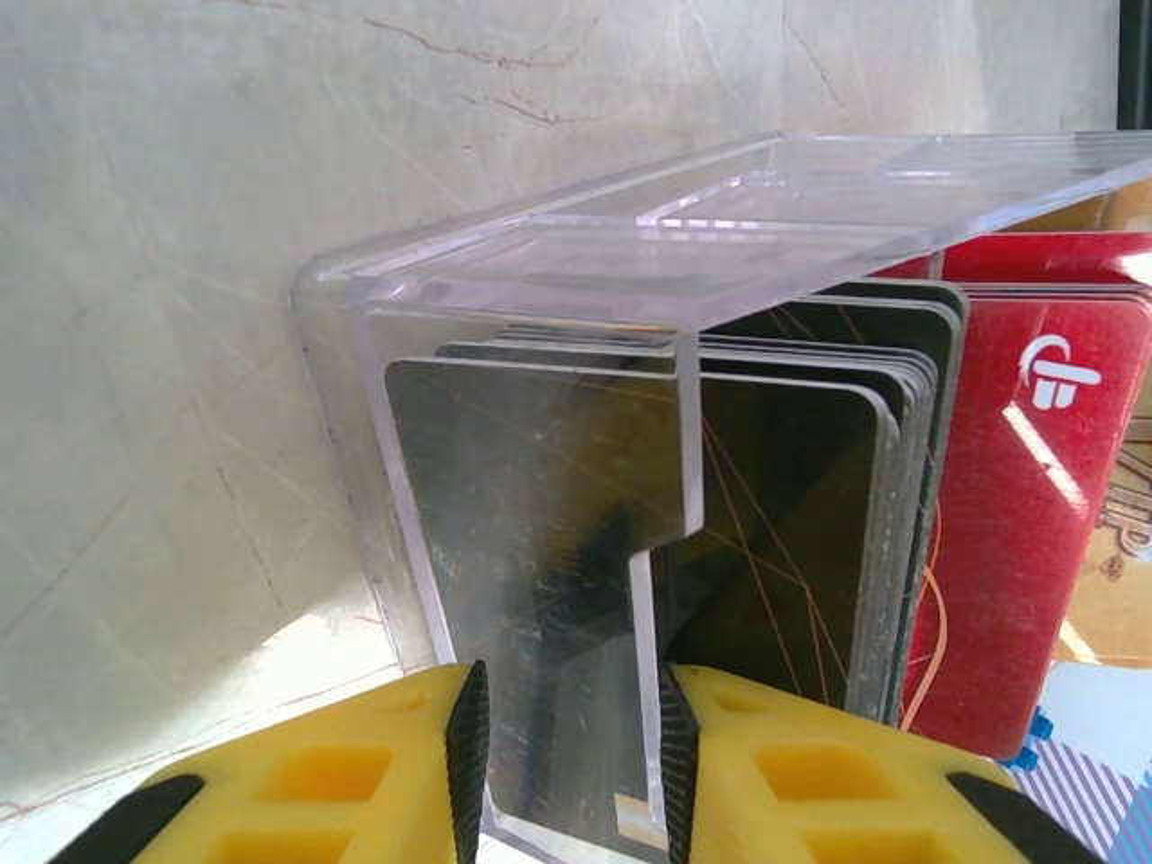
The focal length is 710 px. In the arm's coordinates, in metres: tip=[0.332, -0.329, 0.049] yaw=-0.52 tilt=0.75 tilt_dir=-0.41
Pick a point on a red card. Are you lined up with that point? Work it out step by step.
Red card: pixel (1053, 368)
Where the gripper would land if lowered straight down: (571, 701)
Offset right in the picture ~ 0.056 m
Offset up in the picture ~ 0.041 m
Picture right, in the arm's axes = (cos(yaw), sin(yaw)) = (cos(-0.52), sin(-0.52)) = (0.868, -0.497)
Picture up, in the arm's axes = (-sin(yaw), cos(yaw)) = (0.497, 0.868)
Move = offset right * picture right + offset up * picture up = 0.056 * (0.868, -0.497) + 0.041 * (0.497, 0.868) = (0.069, 0.008) m
New position = tip + move = (0.332, -0.329) + (0.069, 0.008) = (0.401, -0.321) m
Distance to move = sqrt(0.069**2 + 0.008**2) = 0.069 m
Lined up (within 0.02 m)? 0.069 >= 0.02, so no
